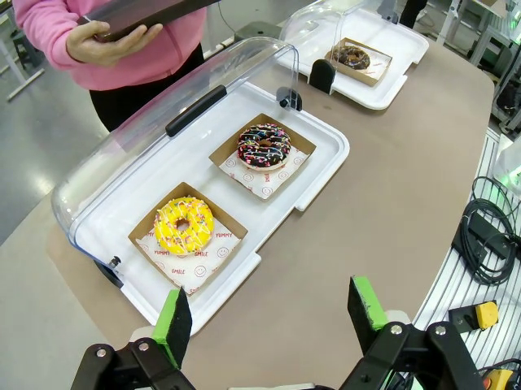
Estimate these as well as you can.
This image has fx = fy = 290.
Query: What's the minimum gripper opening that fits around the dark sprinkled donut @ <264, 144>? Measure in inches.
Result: Approximately 3.5 in.
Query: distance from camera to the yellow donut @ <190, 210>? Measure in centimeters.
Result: Approximately 44.4 cm.
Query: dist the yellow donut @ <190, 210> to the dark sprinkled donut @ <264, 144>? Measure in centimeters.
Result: Approximately 16.9 cm.
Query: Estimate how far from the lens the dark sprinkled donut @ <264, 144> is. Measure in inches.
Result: Approximately 19.6 in.
